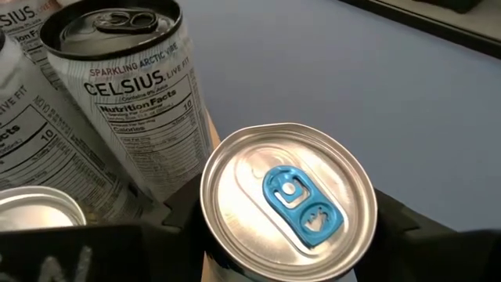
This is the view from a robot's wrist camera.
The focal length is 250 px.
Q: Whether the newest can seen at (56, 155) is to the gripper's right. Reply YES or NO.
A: NO
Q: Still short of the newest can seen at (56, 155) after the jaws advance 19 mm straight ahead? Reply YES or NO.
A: NO
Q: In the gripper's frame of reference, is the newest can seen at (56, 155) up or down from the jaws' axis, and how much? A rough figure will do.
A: up by 9 mm
